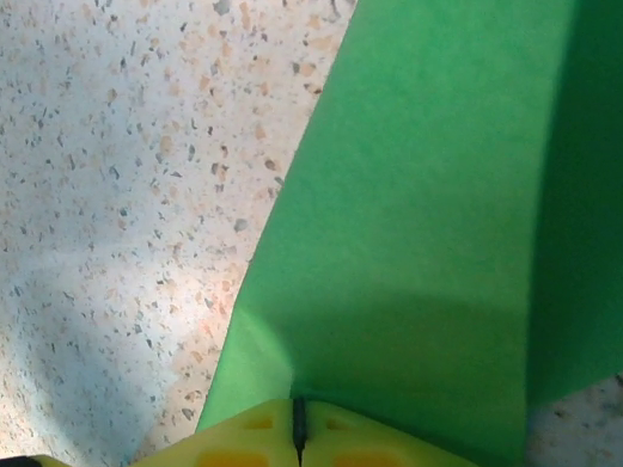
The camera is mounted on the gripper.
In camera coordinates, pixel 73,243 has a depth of 139 mm.
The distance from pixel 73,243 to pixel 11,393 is 98 mm.
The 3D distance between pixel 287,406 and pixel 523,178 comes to 55 mm.
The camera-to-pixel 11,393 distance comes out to 189 mm.
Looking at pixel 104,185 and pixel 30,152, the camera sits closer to pixel 104,185.
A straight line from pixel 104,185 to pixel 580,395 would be 116 mm long.
